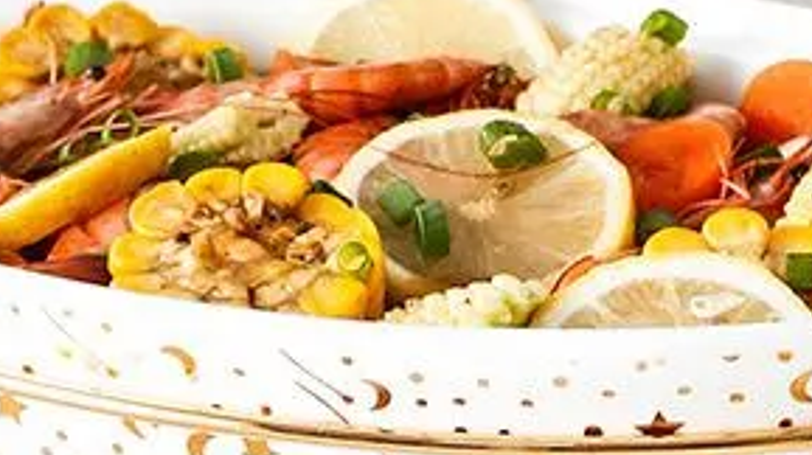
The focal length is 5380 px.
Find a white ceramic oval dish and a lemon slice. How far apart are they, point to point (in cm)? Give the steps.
White ceramic oval dish: at (414, 360), depth: about 97.0 cm
Lemon slice: at (487, 198), depth: about 108.3 cm
Difference across the image: about 2.8 cm
Depth difference = 108.3 - 97.0 = 11.3 cm
Total distance = sqrt(difference across the image^2 + depth difference^2) = sqrt(2.8^2 + 11.3^2) = 11.6 cm
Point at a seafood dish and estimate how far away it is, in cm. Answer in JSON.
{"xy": [406, 169], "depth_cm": 108.4}
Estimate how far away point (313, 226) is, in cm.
103.1
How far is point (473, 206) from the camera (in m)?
1.081
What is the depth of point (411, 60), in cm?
115.0
